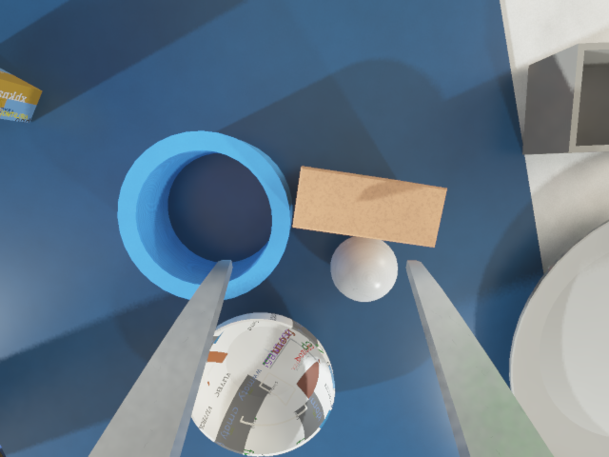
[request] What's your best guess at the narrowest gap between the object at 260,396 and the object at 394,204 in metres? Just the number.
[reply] 0.07
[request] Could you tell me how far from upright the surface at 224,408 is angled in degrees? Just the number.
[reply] 38
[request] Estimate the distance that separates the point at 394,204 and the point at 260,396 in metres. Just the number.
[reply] 0.19
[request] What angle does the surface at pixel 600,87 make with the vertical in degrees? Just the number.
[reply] 90
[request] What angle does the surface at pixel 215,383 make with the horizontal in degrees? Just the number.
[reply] 43
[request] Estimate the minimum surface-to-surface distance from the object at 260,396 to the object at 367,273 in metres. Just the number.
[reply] 0.03
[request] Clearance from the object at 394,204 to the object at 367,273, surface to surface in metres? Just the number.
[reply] 0.01
